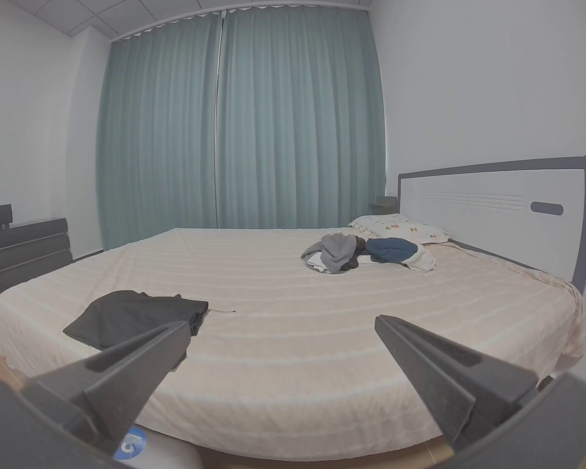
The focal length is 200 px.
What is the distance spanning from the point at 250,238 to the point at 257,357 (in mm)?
1014

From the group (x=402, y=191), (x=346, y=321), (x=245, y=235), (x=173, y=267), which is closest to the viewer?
(x=346, y=321)

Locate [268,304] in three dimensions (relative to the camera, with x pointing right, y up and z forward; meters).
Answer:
(-0.065, -0.190, 0.533)

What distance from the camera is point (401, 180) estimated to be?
160.4 cm

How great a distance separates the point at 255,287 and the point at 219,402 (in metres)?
0.382

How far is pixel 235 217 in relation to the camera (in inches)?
76.03

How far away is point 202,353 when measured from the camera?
0.334 m

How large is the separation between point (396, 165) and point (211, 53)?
221.1 centimetres

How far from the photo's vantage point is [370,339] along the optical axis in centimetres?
39.1

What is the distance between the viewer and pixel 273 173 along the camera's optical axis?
1.863 m

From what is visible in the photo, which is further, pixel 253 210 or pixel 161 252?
pixel 253 210

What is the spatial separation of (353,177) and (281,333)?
1.792m

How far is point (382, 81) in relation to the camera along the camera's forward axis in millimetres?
1683

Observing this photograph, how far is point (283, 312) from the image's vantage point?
0.500 m

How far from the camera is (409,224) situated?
115.6cm

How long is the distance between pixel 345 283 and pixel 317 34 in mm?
2454

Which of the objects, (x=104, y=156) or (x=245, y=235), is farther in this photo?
(x=104, y=156)

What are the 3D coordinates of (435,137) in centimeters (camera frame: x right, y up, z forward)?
(97.0, 63.1, 112.8)

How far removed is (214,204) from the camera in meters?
1.891

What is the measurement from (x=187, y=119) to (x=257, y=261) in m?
1.756

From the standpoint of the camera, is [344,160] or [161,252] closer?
[161,252]

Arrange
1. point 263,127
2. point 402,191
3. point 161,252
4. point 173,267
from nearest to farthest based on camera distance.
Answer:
point 173,267 < point 161,252 < point 402,191 < point 263,127

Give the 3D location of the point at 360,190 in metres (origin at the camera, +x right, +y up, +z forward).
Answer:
(0.675, 0.424, 1.949)
